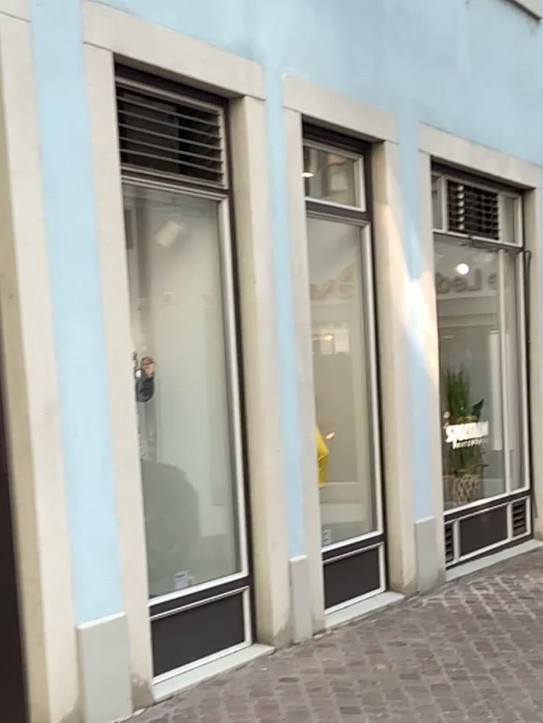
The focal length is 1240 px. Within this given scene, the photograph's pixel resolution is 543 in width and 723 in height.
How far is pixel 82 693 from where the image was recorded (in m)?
4.70

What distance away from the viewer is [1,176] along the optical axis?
4.58 metres

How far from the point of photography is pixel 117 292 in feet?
16.5

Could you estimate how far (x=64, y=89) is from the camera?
4.87m

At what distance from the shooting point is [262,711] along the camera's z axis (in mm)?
4854

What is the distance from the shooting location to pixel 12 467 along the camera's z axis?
455cm
